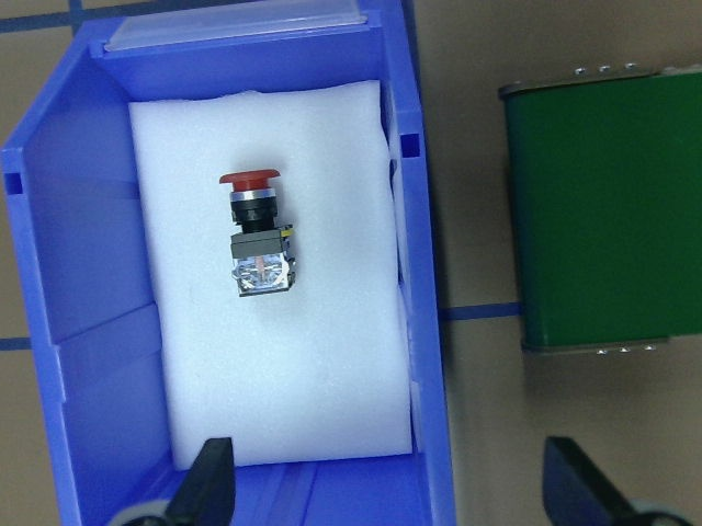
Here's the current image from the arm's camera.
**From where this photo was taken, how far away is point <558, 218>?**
It's about 301mm away.

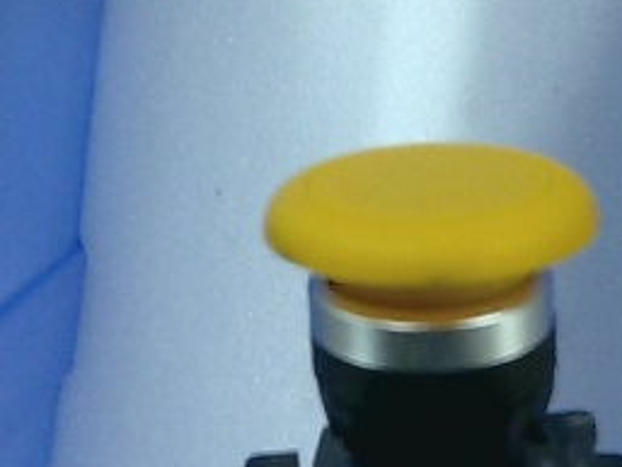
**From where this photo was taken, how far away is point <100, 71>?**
It's about 289mm away.

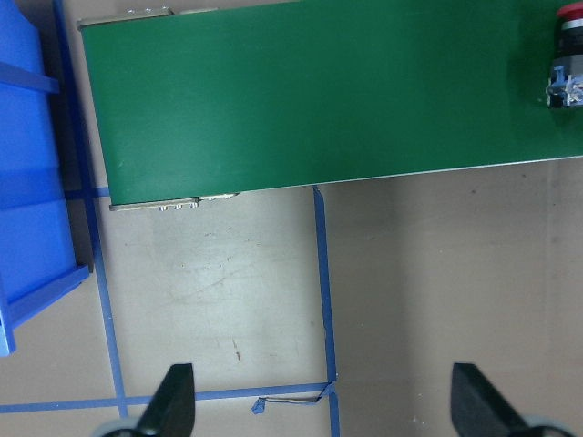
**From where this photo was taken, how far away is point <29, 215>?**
It's about 376mm away.

